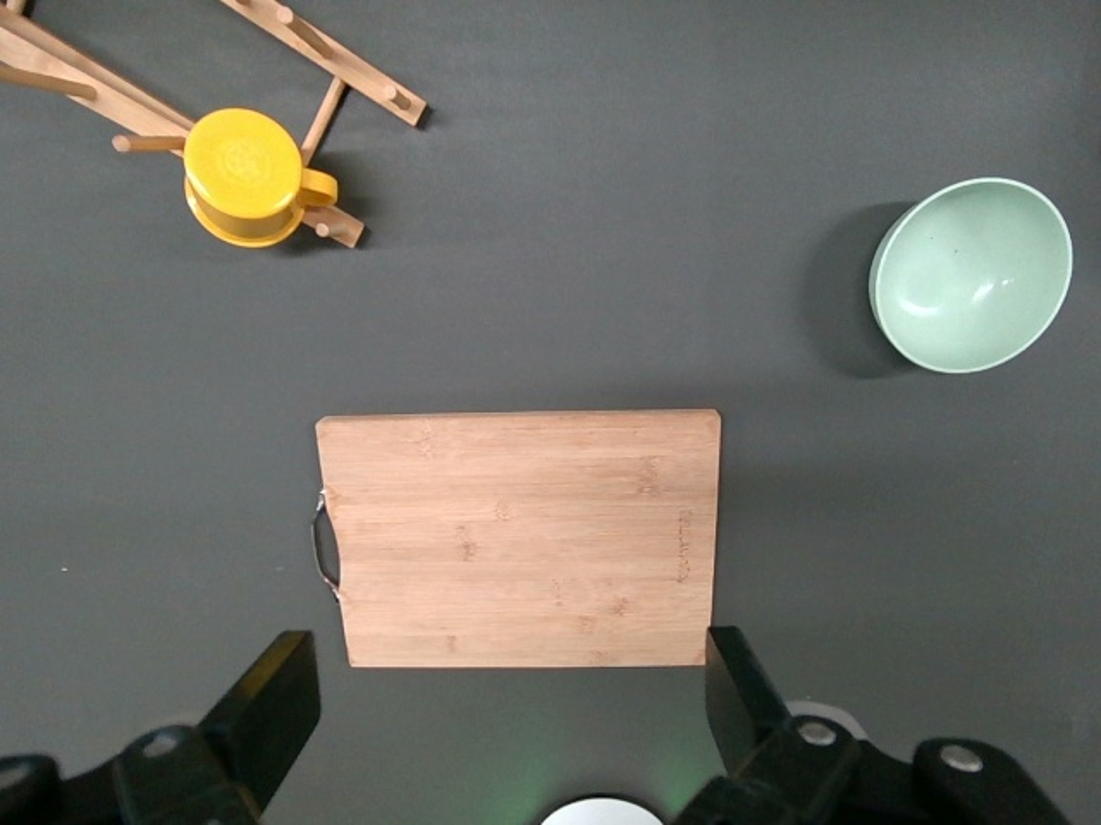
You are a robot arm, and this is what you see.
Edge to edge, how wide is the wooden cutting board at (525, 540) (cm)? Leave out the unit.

32.5

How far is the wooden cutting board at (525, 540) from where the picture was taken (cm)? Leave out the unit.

57.4

